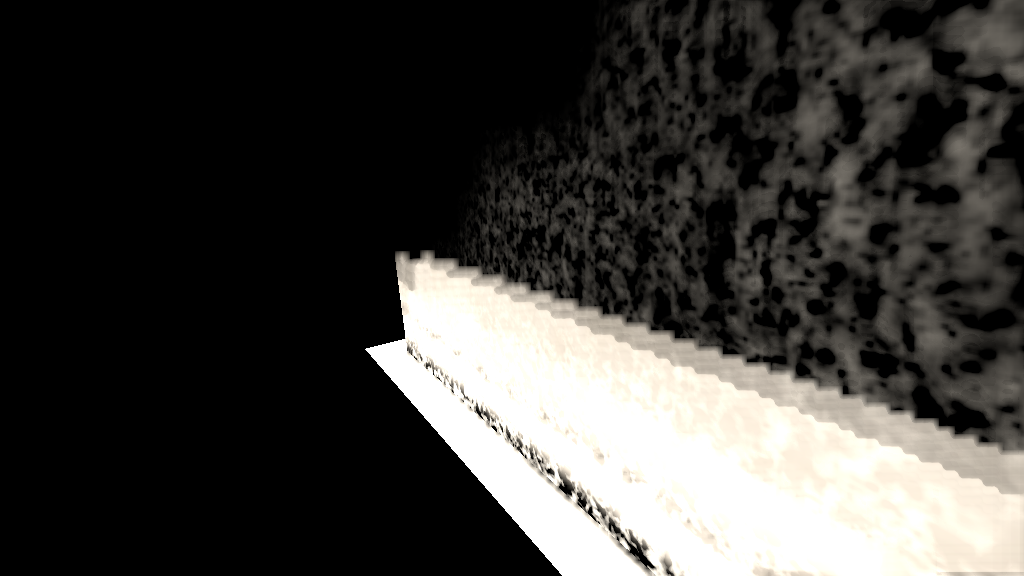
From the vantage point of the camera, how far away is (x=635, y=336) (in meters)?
1.308

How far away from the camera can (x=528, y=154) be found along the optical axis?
5.218 feet

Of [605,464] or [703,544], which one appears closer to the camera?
[703,544]

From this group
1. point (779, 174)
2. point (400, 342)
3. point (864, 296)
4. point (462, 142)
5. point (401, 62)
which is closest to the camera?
point (864, 296)

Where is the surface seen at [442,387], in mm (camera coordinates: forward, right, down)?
(2745, -400, 573)

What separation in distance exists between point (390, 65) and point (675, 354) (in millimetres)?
2207

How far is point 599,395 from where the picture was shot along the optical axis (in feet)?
4.920

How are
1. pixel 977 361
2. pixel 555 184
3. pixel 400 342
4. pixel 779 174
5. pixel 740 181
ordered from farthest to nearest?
pixel 400 342 > pixel 555 184 > pixel 740 181 > pixel 779 174 > pixel 977 361

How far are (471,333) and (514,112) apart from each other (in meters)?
1.077

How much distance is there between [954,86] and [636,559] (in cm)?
141.2

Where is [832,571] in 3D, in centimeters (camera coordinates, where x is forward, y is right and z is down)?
(94.5, 63.6, 56.2)

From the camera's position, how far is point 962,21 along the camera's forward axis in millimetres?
642

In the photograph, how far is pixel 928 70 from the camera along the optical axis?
0.681 m

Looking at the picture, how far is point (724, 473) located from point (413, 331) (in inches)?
90.58

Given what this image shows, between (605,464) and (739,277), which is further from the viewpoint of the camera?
(605,464)

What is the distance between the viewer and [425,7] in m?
2.060

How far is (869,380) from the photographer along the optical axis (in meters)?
0.822

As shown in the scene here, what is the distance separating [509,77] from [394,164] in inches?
54.91

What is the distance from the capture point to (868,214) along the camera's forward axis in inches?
30.61

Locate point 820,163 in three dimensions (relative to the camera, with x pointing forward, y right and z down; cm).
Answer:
(82.5, 53.4, -21.6)

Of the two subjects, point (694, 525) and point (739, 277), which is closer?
point (739, 277)

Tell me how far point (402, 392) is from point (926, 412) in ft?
7.836

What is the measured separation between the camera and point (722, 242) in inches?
40.16
